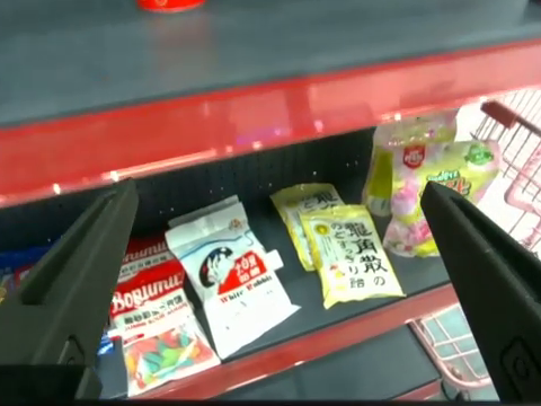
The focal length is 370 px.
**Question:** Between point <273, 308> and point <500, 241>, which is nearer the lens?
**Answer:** Point <500, 241>.

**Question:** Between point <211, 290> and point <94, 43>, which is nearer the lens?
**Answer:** Point <94, 43>.

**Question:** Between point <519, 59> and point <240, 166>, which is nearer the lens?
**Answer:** Point <519, 59>.

